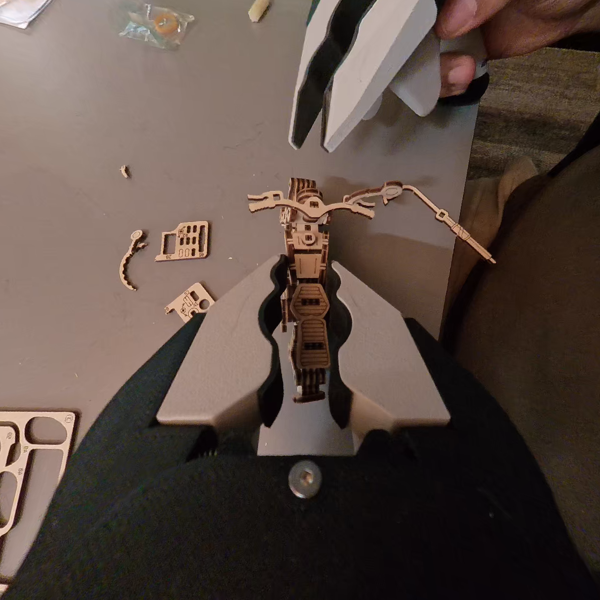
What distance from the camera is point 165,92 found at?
0.782 feet

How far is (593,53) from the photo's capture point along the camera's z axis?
3.336 feet

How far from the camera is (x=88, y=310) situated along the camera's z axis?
0.201 m

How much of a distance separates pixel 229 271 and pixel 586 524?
0.229 metres

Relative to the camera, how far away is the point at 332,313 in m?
0.110

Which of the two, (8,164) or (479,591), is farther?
(8,164)

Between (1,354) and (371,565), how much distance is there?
0.872 ft

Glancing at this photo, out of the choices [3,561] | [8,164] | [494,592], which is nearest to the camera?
[494,592]

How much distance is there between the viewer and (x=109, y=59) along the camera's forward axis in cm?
25.4

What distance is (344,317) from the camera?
100 millimetres

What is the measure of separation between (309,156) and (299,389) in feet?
0.556

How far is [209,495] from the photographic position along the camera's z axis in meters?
0.050

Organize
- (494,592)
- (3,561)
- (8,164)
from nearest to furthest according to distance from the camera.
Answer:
(494,592) < (3,561) < (8,164)

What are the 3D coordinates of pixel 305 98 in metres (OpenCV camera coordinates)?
(0.003, -0.098, 0.131)

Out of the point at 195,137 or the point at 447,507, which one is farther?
the point at 195,137

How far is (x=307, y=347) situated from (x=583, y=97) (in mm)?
1577

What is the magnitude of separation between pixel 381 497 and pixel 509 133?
54.19 inches

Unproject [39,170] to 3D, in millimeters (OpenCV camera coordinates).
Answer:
(-213, -107, 234)

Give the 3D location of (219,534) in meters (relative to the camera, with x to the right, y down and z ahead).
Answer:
(-0.012, 0.036, 0.046)

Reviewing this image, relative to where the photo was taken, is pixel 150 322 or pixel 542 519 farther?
pixel 150 322

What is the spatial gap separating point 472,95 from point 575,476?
0.788 ft

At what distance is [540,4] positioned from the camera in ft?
0.453

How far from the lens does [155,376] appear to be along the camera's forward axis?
0.076 meters
